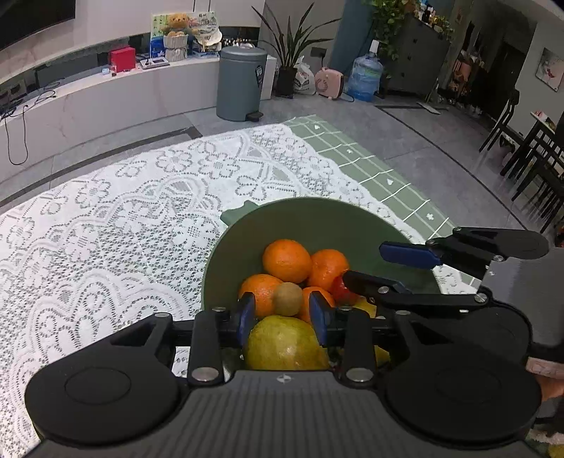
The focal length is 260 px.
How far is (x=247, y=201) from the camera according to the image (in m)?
0.225

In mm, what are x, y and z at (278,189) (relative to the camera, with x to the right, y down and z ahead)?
(-7, -65, 372)

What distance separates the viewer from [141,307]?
8.87 inches

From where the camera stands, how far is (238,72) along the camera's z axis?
1.134 meters

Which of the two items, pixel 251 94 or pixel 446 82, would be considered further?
pixel 446 82

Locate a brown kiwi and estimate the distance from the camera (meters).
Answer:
(288, 298), 0.194 meters

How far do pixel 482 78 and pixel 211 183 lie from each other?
5.406m

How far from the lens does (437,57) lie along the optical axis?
2.205 m

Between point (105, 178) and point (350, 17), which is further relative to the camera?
point (350, 17)

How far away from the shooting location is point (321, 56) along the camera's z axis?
74.03 inches

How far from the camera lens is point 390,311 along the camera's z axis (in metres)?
0.141

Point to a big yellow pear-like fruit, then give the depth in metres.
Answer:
[286,344], 0.173 metres

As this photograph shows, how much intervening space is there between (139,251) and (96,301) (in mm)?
77

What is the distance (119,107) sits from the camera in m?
1.047

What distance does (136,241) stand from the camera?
0.273 metres

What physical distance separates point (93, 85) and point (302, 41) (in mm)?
1336

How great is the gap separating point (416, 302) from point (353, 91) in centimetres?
233.0

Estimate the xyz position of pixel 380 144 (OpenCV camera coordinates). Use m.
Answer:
(0.599, -0.562, 1.486)

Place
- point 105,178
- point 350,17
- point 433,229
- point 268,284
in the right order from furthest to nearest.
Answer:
point 350,17 > point 433,229 > point 105,178 > point 268,284

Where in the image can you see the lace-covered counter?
(106, 218)
